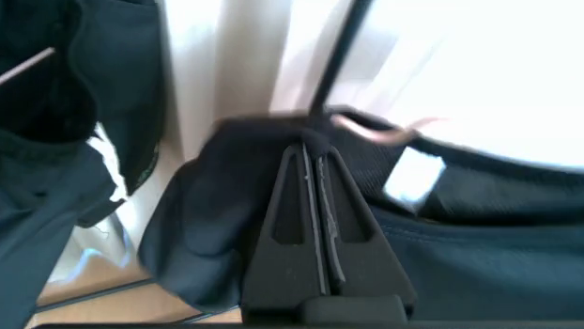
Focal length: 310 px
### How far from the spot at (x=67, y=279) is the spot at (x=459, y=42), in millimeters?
Roughly 1376 mm

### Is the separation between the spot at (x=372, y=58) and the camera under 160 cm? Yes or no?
Yes

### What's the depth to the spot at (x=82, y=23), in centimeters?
Roughly 27.7 cm

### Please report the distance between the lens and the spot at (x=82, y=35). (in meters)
Roughly 0.283 m

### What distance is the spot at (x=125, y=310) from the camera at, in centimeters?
Roughly 102.5 cm

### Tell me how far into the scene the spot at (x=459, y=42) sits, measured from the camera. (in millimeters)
Roughly 668 mm

